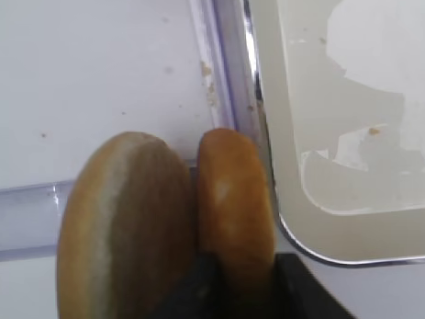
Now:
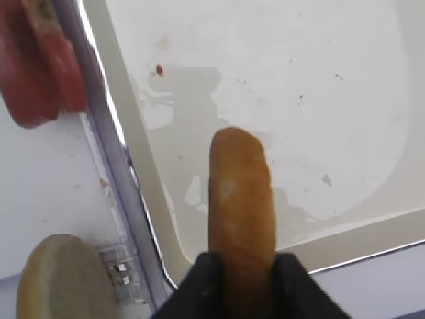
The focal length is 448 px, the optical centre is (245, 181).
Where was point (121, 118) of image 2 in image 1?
out of view
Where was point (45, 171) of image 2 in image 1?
[129, 41]
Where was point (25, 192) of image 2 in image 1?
[101, 68]
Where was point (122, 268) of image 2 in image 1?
hidden
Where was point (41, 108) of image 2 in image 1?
out of view
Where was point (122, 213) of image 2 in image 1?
[226, 117]
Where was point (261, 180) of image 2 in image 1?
moved
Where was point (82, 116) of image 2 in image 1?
out of view
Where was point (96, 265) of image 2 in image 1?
[185, 183]
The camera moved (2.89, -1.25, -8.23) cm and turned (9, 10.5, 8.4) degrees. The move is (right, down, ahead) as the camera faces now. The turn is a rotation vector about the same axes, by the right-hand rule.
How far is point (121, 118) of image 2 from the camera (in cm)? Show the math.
Match in image 1: out of view, so can't triangulate
Estimated depth ≈ 24.8 cm
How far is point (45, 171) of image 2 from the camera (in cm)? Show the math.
Match in image 1: (129, 41)
Lens distortion: small
Corrected for the turn = (129, 41) rotated by (-9, -10.5, -8.4) degrees = (27, 133)
Shift in y = 133 − 171 = -38 px
Pixels from centre = 133 − 181 = -48 px
Depth = (focal length × move down − pixels from centre × move ahead) / shift = (448 × (-1.25) − (-48) × (-8.23)) / (-38) = (-560 − 395.04) / (-38) = -955.04 / (-38) = 25.1 cm
